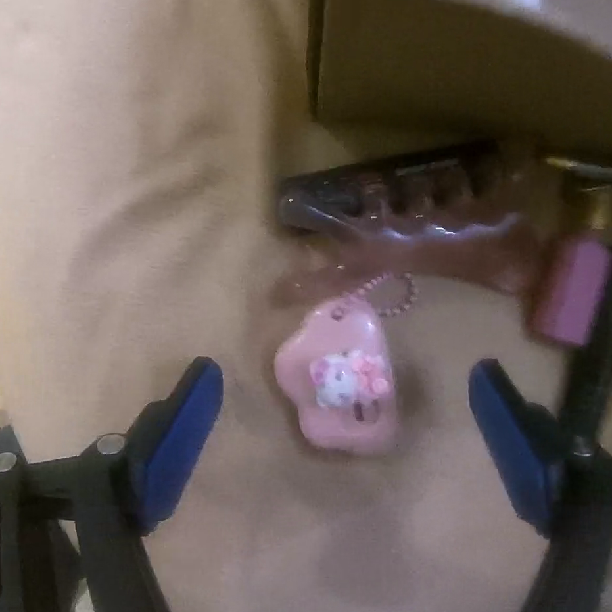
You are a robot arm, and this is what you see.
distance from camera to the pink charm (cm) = 12.4
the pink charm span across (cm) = 3.6
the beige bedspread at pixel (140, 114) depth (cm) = 13.0
